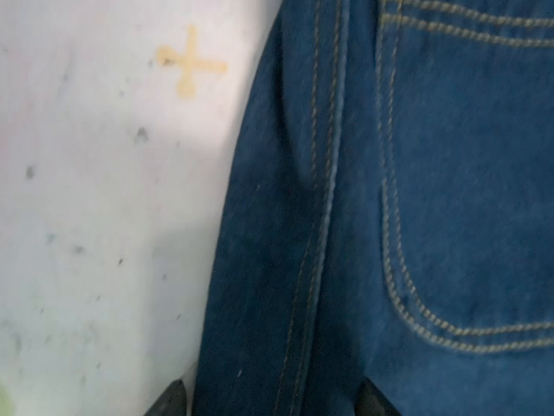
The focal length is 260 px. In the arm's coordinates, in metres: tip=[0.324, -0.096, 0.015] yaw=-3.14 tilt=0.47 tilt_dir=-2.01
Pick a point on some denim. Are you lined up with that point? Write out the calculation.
Denim: pixel (431, 256)
Going straight down, the gripper lands at: (268, 386)
Gap right in the picture ≈ 0.059 m
Gap up in the picture ≈ 0.043 m
Picture right, in the arm's axes = (cos(yaw), sin(yaw)) = (cos(-3.14), sin(-3.14)) = (-1.000, -0.002)
Picture up, in the arm's axes = (-sin(yaw), cos(yaw)) = (0.002, -1.000)
Move = gap right × picture right + gap up × picture up = 0.059 × (-1.000, -0.002) + 0.043 × (0.002, -1.000) = (-0.059, -0.043) m
Target = tip + move = (0.324, -0.096) + (-0.059, -0.043) = (0.265, -0.139) m
Distance to move = √((-0.059)² + (-0.043)²) = 0.073 m
Lined up (within 0.02 m)? 0.073 ≥ 0.02, so no
